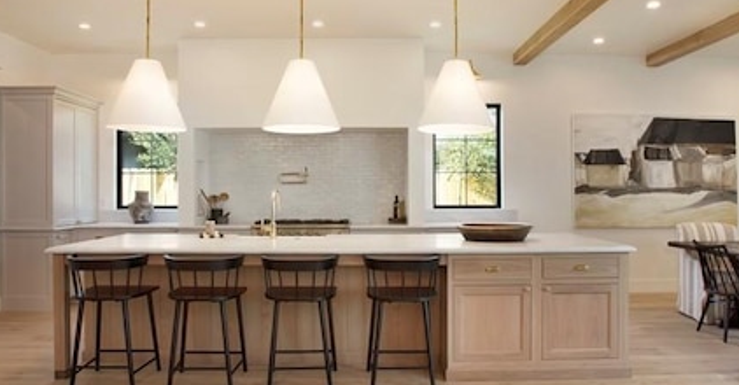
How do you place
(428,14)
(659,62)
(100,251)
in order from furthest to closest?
(659,62) → (428,14) → (100,251)

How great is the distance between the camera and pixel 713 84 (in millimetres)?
7135

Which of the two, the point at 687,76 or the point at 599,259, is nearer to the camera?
the point at 599,259

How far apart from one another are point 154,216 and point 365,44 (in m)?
3.12

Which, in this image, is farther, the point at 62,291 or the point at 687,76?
the point at 687,76

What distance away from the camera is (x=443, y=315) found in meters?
3.92

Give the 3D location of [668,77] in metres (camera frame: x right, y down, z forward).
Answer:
(3.71, -1.43, 7.11)

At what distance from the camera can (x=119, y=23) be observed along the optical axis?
5.54 metres

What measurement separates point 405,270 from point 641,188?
4745 mm

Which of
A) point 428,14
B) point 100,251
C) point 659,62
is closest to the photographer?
point 100,251

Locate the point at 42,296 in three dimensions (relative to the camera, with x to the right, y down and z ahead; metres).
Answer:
(-3.30, 1.04, 5.93)

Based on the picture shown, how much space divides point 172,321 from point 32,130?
3.09m

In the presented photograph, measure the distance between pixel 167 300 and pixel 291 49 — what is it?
3.19 meters

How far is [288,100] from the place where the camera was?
12.7 ft

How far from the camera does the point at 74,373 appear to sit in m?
3.70

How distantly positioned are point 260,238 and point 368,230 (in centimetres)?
202

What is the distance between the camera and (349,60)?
245 inches

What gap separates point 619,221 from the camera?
7.05 metres

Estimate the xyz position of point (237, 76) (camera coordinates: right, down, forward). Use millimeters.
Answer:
(-1439, -1271, 6250)

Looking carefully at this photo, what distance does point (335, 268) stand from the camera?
388 centimetres

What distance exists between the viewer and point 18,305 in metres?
5.96

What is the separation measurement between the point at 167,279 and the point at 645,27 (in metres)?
5.06
